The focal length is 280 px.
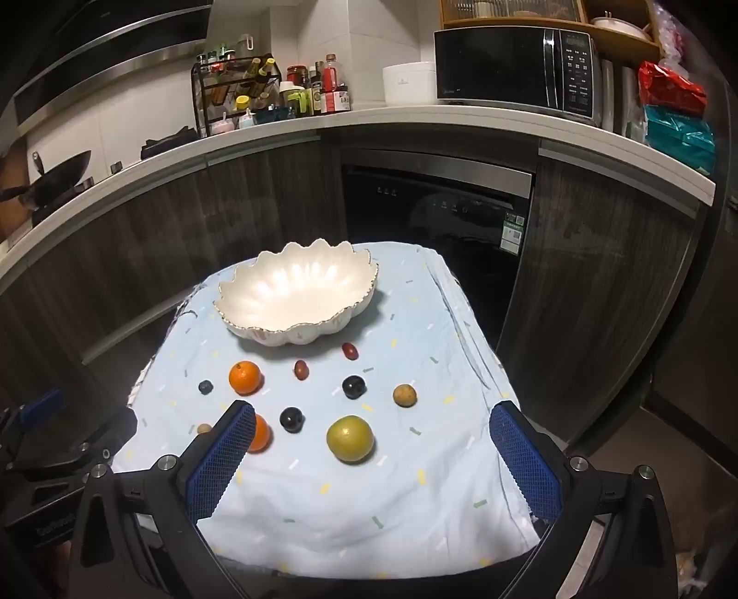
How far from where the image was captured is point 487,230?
1.813 feet

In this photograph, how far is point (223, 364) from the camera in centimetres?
39.9

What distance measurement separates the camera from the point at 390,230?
2.590 ft

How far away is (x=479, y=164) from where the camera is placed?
1.570 feet

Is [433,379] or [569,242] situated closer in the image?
[433,379]

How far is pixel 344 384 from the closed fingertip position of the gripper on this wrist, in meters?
0.22

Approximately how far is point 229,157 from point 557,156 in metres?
0.76

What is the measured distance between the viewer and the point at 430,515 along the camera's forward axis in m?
0.22

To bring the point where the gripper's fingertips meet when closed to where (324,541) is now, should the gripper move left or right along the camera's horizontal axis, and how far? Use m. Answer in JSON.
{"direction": "left", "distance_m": 0.047}

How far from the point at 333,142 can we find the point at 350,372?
74.0 cm

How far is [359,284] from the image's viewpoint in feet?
1.66

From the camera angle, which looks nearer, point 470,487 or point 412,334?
point 470,487

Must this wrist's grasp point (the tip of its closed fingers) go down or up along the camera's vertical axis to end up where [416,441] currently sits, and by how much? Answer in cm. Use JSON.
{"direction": "down", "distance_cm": 9.8}

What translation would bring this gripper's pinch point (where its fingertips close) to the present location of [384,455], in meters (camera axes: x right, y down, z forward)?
(0.012, 0.110, 0.145)

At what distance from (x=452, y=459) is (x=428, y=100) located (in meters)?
0.93

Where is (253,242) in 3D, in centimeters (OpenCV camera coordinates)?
(-35.5, -22.6, 77.6)

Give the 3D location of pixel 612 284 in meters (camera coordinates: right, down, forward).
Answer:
(0.439, -0.061, 0.377)

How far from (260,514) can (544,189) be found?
63.8 centimetres

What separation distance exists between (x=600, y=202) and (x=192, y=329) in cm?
77.4

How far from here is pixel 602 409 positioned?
479 millimetres

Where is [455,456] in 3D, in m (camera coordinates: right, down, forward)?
(0.087, 0.144, 0.260)

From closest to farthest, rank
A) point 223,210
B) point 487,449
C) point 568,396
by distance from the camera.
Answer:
point 487,449 → point 568,396 → point 223,210

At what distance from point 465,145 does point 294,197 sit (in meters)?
0.53

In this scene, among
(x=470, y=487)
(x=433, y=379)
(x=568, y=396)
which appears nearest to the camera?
(x=470, y=487)

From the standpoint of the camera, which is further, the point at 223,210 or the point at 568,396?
the point at 223,210

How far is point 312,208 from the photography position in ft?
2.82

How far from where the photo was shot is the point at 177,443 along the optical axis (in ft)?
0.93
